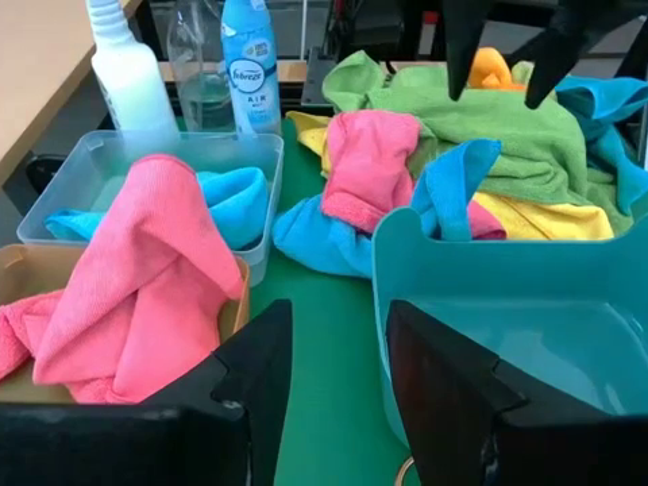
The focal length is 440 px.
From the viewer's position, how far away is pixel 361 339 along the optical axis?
415 mm

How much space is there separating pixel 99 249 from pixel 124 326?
67 mm

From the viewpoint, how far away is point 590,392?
0.383 m

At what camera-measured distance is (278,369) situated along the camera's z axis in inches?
3.22

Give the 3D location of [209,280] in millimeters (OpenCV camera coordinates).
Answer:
(-103, 34, 386)

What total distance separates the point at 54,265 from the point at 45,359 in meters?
0.110

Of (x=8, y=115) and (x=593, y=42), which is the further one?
(x=8, y=115)

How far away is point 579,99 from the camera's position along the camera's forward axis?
0.533 m

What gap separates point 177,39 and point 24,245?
0.288 m

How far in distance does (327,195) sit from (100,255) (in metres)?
0.222

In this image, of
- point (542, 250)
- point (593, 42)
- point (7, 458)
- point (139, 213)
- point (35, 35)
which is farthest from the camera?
point (35, 35)

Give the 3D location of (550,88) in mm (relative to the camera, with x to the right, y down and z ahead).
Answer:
(150, -103, 303)

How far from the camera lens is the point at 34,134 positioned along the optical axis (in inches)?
25.13

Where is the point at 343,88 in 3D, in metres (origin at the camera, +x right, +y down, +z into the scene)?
(0.023, -0.189, 0.541)

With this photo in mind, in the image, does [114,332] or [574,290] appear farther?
[574,290]

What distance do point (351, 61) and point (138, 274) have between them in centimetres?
37.1

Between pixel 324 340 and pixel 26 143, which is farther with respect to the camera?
pixel 26 143

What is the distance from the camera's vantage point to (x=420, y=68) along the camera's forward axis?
1.761 ft

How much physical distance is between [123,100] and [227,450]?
558 millimetres

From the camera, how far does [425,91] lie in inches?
19.69

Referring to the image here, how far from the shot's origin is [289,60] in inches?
30.23

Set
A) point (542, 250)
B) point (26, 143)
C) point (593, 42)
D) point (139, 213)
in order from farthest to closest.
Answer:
point (26, 143), point (542, 250), point (139, 213), point (593, 42)

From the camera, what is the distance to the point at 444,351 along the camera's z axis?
0.077 meters
